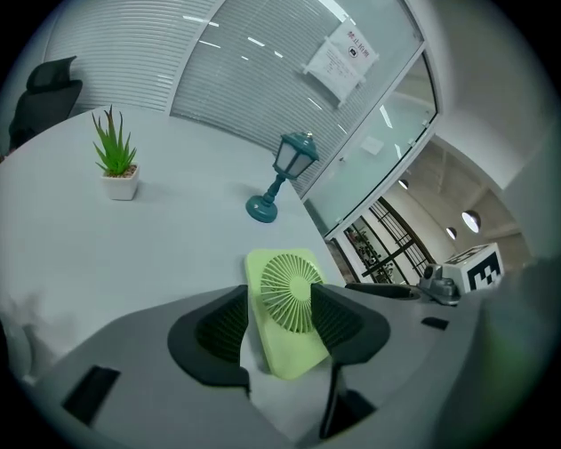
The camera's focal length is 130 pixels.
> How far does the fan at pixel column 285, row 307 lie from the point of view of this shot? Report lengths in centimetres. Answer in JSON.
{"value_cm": 14.5}
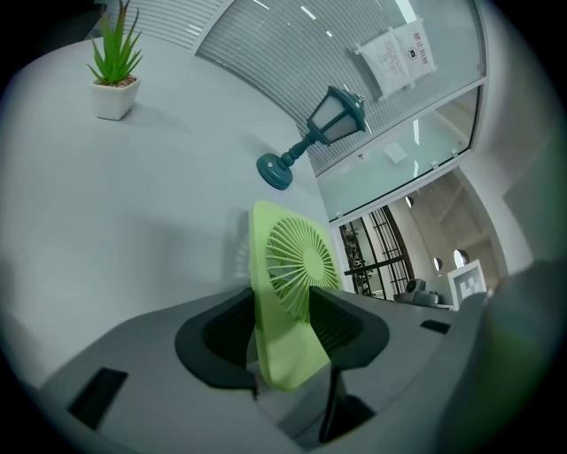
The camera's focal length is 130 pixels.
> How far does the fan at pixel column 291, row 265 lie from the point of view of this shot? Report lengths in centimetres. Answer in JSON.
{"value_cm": 11.0}
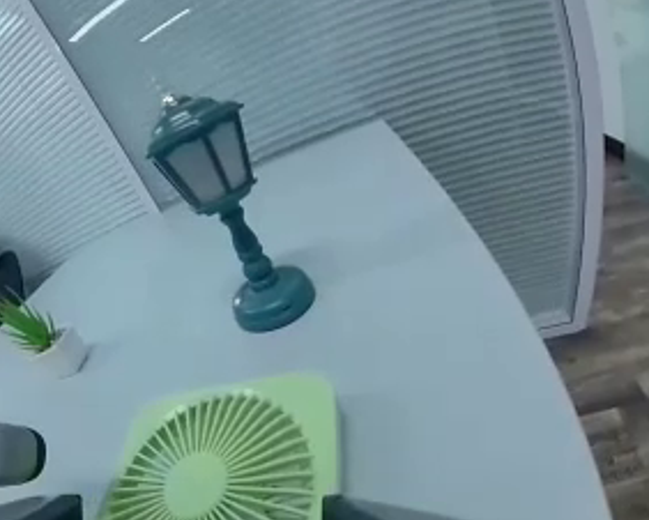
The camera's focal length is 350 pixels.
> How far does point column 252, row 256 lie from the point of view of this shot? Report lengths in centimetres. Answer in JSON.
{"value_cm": 27.8}
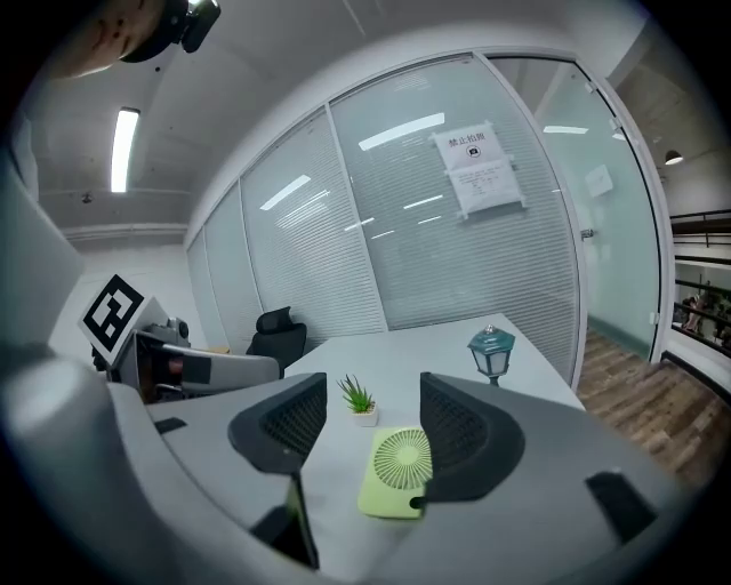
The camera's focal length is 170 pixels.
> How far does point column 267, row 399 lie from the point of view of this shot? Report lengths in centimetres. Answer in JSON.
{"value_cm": 5.8}
